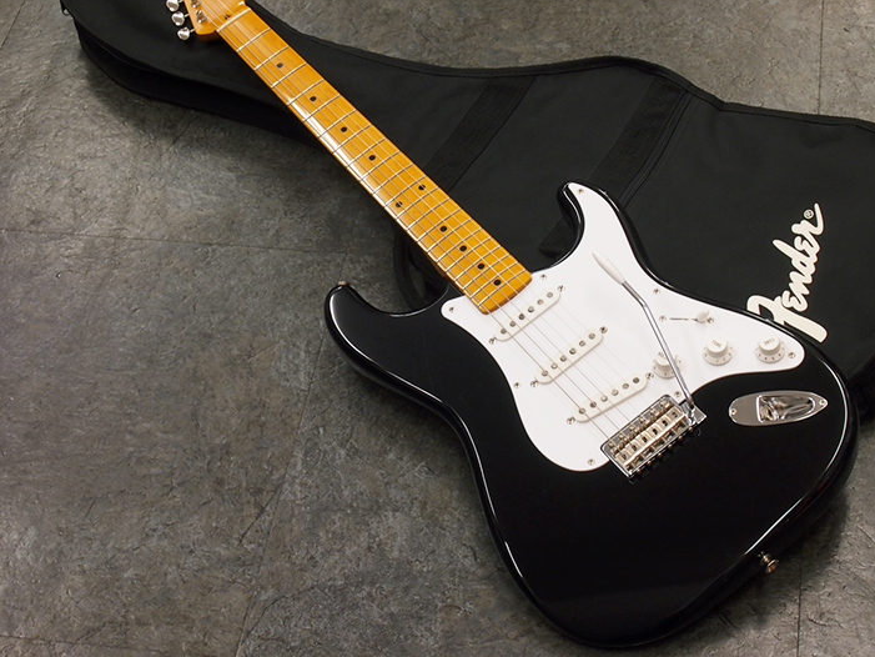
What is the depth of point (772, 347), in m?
1.49
